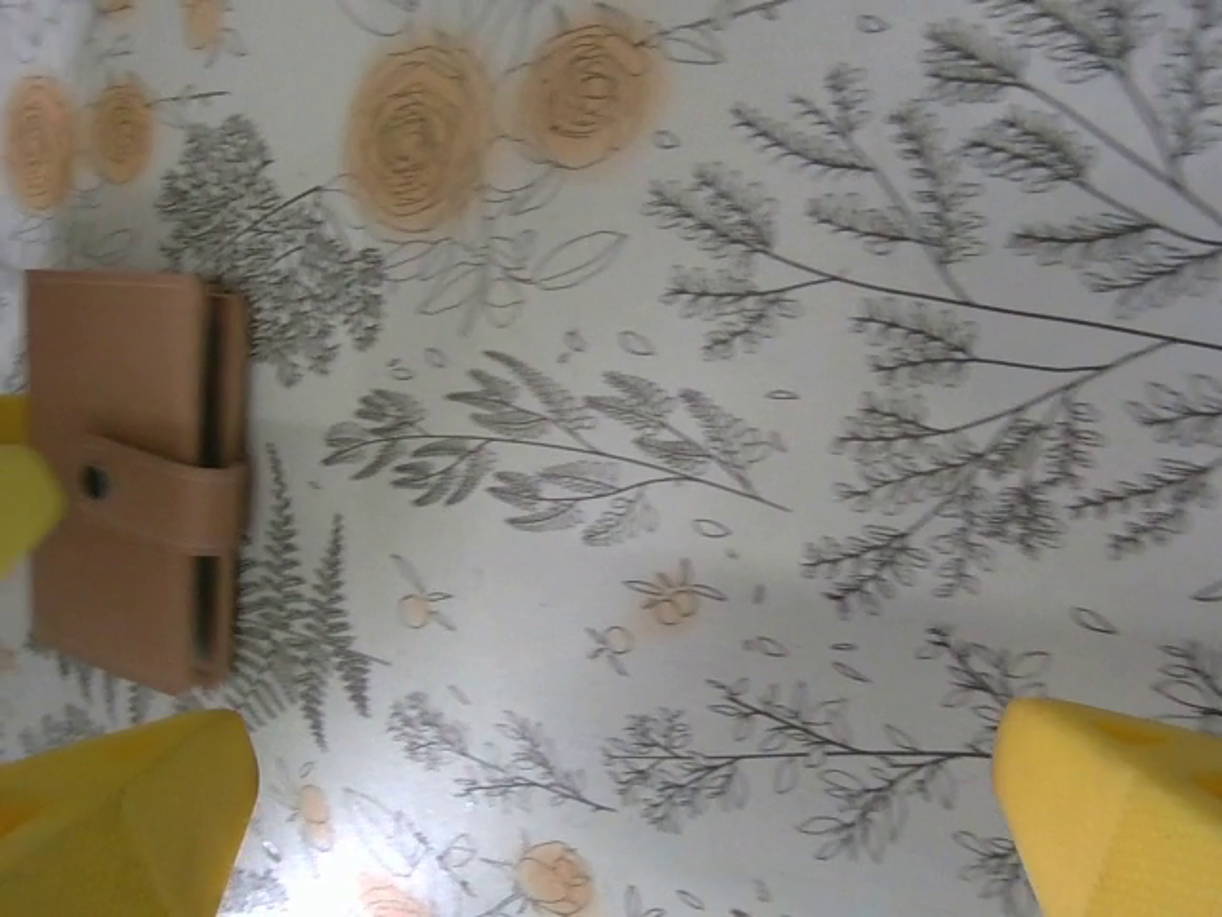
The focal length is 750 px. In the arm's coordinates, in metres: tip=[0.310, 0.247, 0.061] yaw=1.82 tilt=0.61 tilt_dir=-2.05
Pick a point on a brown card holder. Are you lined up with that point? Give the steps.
Brown card holder: at (138, 354)
Going straight down, the gripper lands at: (745, 640)
Offset right in the picture ≈ -0.147 m
Offset up in the picture ≈ 0.059 m
Picture right, in the arm's axes = (cos(yaw), sin(yaw)) = (cos(1.82), sin(1.82)) = (-0.247, 0.969)
Picture up, in the arm's axes = (-sin(yaw), cos(yaw)) = (-0.969, -0.247)
Move = offset right × picture right + offset up × picture up = -0.147 × (-0.247, 0.969) + 0.059 × (-0.969, -0.247) = (-0.021, -0.157) m
Goal = tip + move = (0.310, 0.247) + (-0.021, -0.157) = (0.289, 0.090) m
Distance to move = √((-0.021)² + (-0.157)²) = 0.158 m
Lined up (within 0.02 m)? 0.158 ≥ 0.02, so no
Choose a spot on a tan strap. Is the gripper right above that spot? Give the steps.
Tan strap: at (184, 507)
Going straight down, the gripper lands at: (745, 640)
Offset right in the picture ≈ -0.131 m
Offset up in the picture ≈ 0.022 m
Picture right, in the arm's axes = (cos(yaw), sin(yaw)) = (cos(1.82), sin(1.82)) = (-0.247, 0.969)
Picture up, in the arm's axes = (-sin(yaw), cos(yaw)) = (-0.969, -0.247)
Move = offset right × picture right + offset up × picture up = -0.131 × (-0.247, 0.969) + 0.022 × (-0.969, -0.247) = (0.011, -0.132) m
Goal = tip + move = (0.310, 0.247) + (0.011, -0.132) = (0.321, 0.115) m
Distance to move = √(0.011² + (-0.132)²) = 0.132 m
Lined up (within 0.02 m)? 0.132 ≥ 0.02, so no
